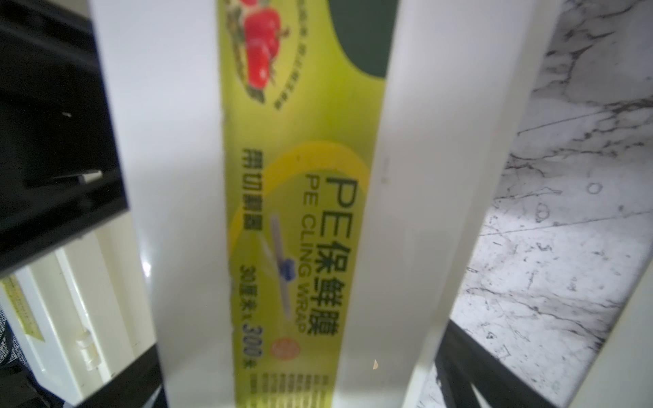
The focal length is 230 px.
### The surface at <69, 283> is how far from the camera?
16.5 centimeters.

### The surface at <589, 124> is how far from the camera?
10.9 centimeters.

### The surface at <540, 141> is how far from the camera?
11.7 centimeters.

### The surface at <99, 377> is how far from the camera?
19.1 centimeters.

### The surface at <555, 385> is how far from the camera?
14.6 centimeters.

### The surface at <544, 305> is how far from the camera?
13.6 centimeters.

